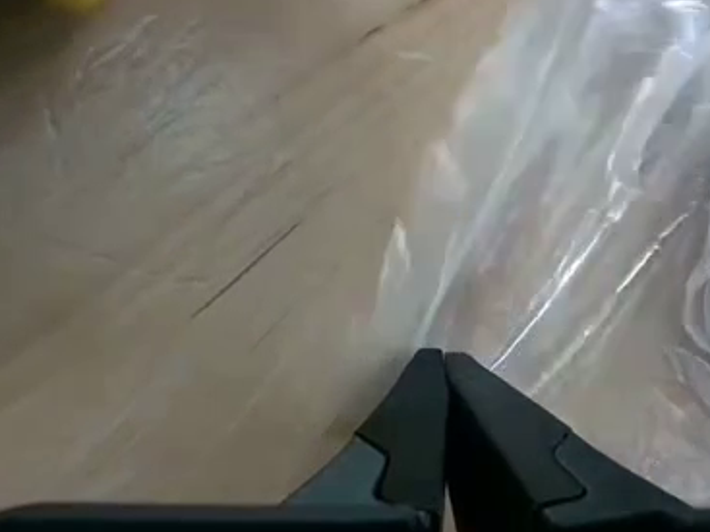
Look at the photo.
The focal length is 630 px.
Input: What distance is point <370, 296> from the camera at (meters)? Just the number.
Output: 0.134
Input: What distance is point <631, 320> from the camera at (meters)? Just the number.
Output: 0.145
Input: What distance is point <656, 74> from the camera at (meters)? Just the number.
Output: 0.159
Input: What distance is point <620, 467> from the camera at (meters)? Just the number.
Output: 0.064
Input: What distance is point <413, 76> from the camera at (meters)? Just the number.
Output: 0.147
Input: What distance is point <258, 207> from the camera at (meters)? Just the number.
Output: 0.135
